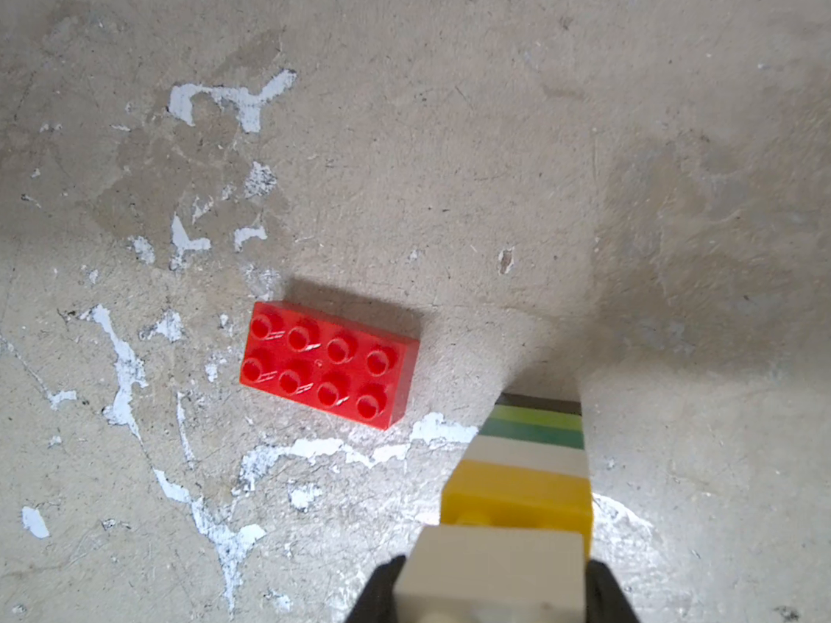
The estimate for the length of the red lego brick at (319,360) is 67 millimetres.
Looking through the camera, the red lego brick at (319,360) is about 192 millimetres away.
